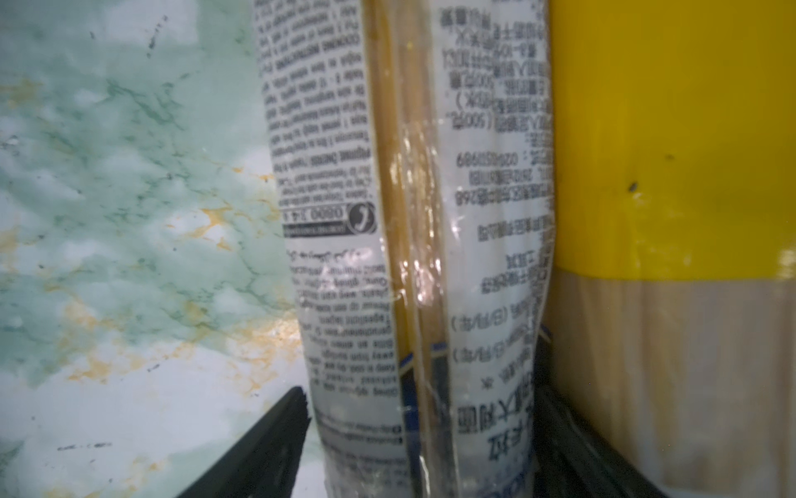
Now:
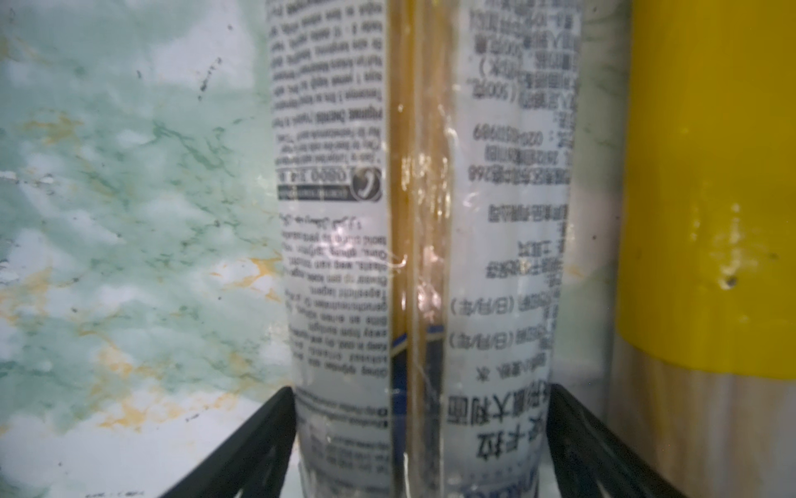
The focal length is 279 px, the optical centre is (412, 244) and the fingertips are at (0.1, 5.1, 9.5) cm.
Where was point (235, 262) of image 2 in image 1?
[187, 214]
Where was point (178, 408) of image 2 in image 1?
[140, 358]
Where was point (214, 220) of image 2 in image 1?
[167, 174]
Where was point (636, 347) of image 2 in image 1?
[565, 270]
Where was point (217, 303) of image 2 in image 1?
[173, 255]
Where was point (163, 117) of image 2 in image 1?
[116, 75]
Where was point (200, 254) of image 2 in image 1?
[155, 207]
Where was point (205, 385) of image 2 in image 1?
[164, 335]
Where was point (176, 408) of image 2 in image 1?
[138, 359]
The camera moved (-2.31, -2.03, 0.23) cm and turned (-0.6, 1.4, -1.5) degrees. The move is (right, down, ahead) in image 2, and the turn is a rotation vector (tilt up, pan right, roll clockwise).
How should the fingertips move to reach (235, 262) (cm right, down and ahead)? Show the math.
In image 1: (187, 214)
Lens distortion: small
Without the rotation = (187, 214) rotated by (0.6, -1.4, 1.5) degrees = (176, 204)
Shift in x = 176 - 235 = -59 px
Pixels from centre = 176 - 412 = -236 px
Depth = (focal length * move right - pixels from centre * move ahead) / shift = (279 * (-2.31) - (-236) * 0.23) / (-59) = (-644.49 - (-54.28)) / (-59) = -590.21 / (-59) = 10.0 cm
Right of the camera = (x - centre x) * depth / focal length = (235 - 412) * 10.0 / 279 = -6.3 cm
Down from the camera = (y - centre y) * depth / focal length = (262 - 244) * 10.0 / 279 = 0.6 cm
Offset = (right, down, depth) - fingertips = (-6.3, 0.6, 10.0) - (0.1, 5.1, 9.5) = (-6.4, -4.5, 0.5) cm
If I closed now, would that point be between the fingertips? no
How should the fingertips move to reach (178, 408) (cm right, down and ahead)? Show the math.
In image 1: (140, 358)
Lens distortion: small
Without the rotation = (140, 358) rotated by (0.6, -1.4, 1.5) degrees = (125, 350)
Shift in y = 350 - 408 = -58 px
Pixels from centre = 350 - 244 = 106 px
Depth = (focal length * move down - pixels from centre * move ahead) / shift = (279 * (-2.03) - 106 * 0.23) / (-58) = (-566.37 - 24.38) / (-58) = -590.75 / (-58) = 10.2 cm
Right of the camera ~ -8.6 cm
Down from the camera ~ 5.6 cm
Offset = (right, down, depth) - fingertips = (-8.6, 5.6, 10.2) - (0.1, 5.1, 9.5) = (-8.7, 0.5, 0.7) cm
If I closed now, would that point be between the fingertips? no
